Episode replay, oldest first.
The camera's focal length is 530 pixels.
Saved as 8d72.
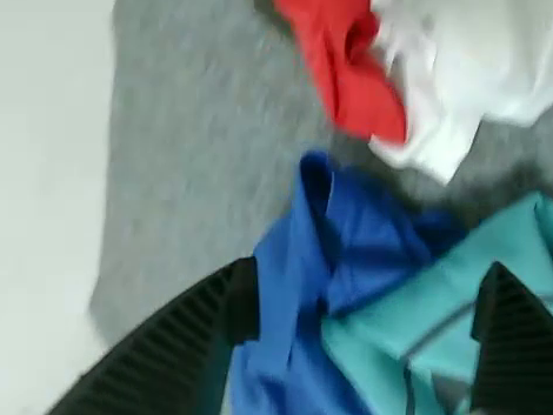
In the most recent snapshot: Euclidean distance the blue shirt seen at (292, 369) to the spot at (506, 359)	204mm
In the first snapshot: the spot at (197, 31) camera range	386mm
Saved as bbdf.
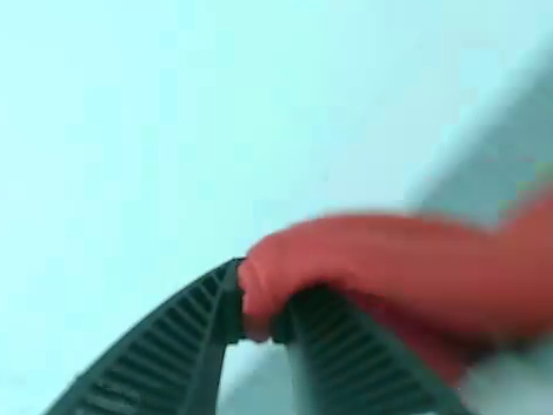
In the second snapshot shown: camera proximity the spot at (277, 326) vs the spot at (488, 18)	The spot at (277, 326)
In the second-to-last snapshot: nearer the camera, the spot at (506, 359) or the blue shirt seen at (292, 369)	The spot at (506, 359)
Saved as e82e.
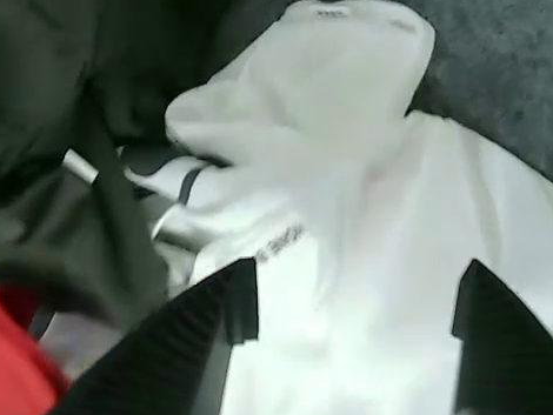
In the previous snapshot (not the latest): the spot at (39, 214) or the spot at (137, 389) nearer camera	The spot at (137, 389)
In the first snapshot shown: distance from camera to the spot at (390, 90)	245mm
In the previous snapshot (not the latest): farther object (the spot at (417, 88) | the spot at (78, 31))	The spot at (417, 88)
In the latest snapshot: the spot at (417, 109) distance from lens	197mm
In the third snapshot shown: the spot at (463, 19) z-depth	184mm
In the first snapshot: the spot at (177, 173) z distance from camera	451mm
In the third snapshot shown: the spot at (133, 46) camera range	170mm
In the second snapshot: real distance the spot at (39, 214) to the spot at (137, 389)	382mm
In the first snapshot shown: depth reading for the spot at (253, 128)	371mm
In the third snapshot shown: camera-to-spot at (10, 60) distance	172mm
